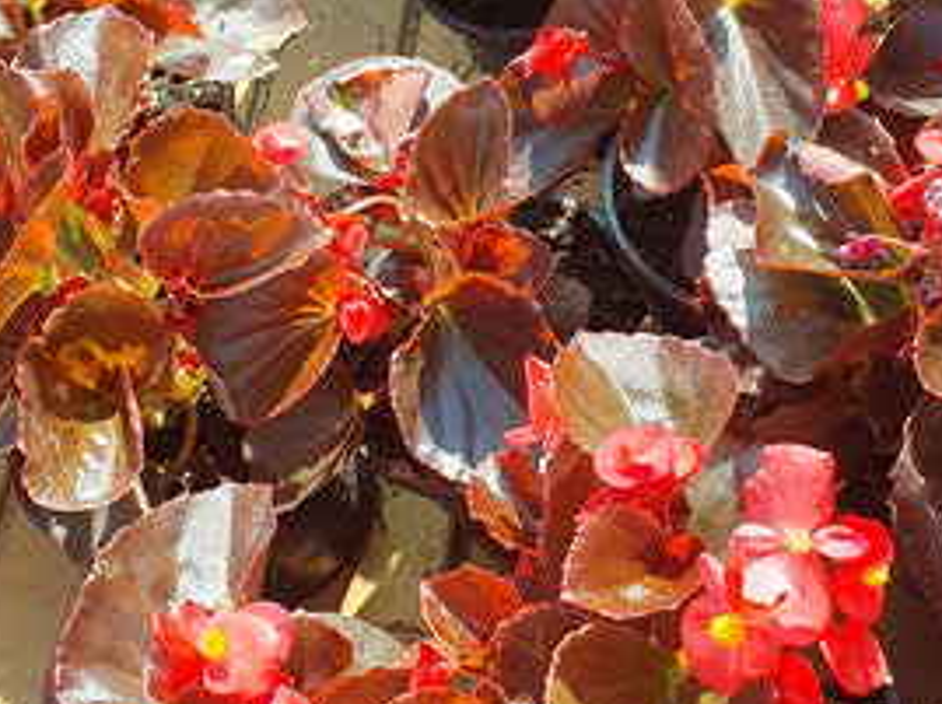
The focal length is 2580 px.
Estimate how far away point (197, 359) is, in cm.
70.7
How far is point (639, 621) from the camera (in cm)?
55.4
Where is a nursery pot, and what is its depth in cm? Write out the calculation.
Location: (292, 548)
Opposite edges: (29, 520), (369, 530)
Apparent size = √((369 − 29)² + (530 − 520)²) = 340 px
Real size ≈ 10.6 cm
Distance = focal length × real size / apparent size = 2580 × 10.6 / 340 = 80.4 cm
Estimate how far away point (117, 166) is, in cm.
69.1
